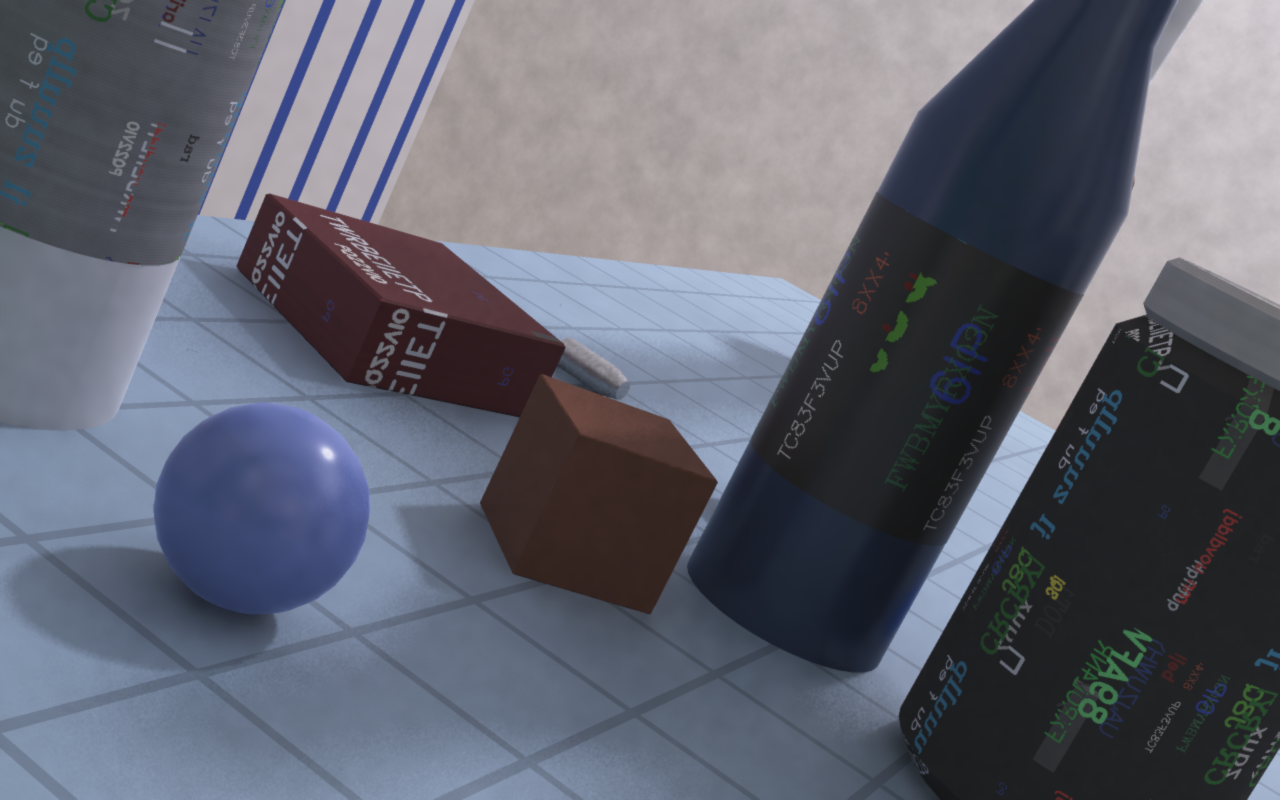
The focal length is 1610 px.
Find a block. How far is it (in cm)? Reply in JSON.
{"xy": [595, 496], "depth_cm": 38.3}
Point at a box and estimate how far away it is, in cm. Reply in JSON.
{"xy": [396, 309], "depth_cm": 45.8}
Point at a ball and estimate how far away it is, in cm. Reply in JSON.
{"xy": [261, 508], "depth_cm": 28.5}
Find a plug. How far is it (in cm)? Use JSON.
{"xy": [593, 370], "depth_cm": 57.3}
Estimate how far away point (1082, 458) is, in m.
0.36
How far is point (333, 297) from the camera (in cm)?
47.2
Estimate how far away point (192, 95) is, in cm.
32.6
